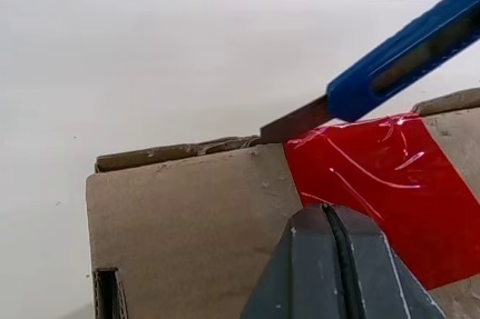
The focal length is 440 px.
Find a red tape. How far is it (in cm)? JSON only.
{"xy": [397, 197], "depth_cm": 11.6}
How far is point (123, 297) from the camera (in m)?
0.088
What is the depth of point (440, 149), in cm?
12.7
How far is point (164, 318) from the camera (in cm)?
8.7
